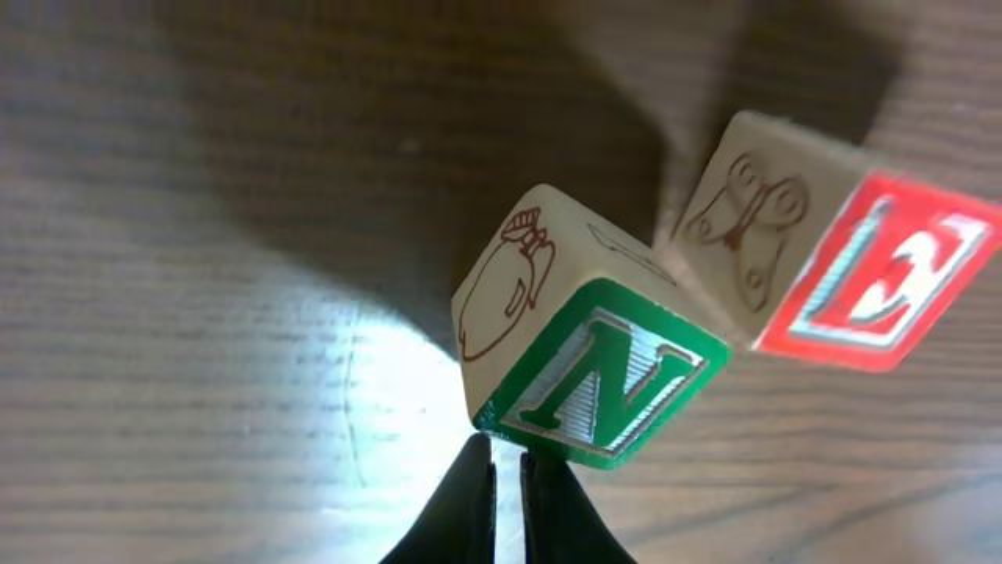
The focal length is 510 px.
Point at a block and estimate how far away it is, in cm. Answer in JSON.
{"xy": [589, 353], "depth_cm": 7.0}
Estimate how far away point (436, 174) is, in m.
0.08
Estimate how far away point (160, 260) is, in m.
0.08
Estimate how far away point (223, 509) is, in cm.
11.6
